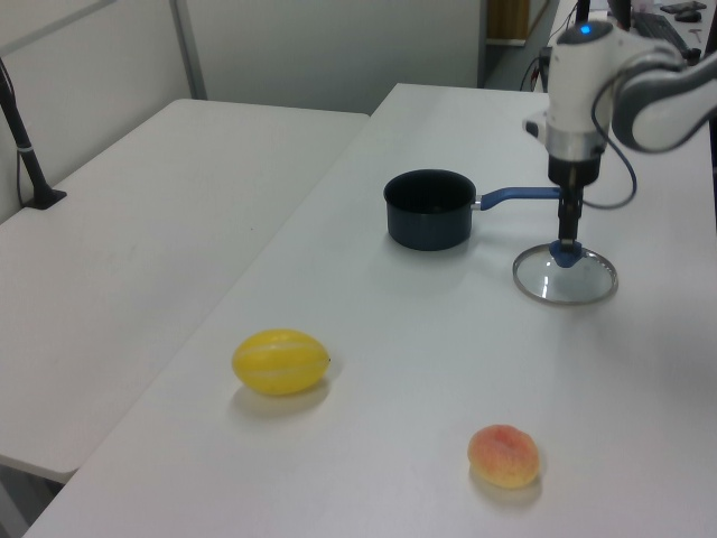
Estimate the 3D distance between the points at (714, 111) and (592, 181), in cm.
21.9
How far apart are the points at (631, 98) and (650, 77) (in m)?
0.04
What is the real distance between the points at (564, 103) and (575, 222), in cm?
18.4
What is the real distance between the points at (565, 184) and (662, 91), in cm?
22.8
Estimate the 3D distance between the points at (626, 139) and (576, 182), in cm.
15.4
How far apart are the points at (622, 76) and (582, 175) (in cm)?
16.2
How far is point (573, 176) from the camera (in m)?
1.00
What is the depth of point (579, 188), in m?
1.02
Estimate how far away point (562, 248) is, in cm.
107.5
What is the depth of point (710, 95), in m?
0.80
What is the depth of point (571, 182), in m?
1.01
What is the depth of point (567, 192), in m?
1.02
